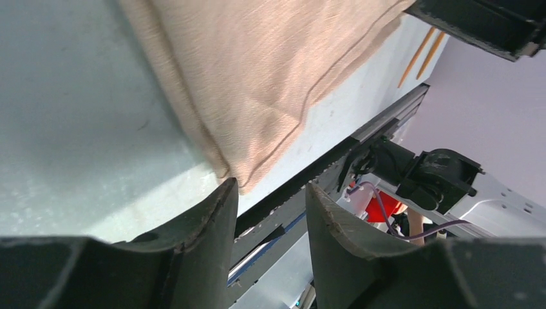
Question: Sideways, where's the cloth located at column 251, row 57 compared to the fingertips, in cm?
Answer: Left by 1.0 centimeters.

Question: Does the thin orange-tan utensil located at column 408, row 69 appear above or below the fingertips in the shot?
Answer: Above.

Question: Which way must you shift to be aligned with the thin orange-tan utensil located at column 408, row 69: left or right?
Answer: Right.

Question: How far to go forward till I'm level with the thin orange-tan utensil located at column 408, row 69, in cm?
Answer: 28.1 centimeters.

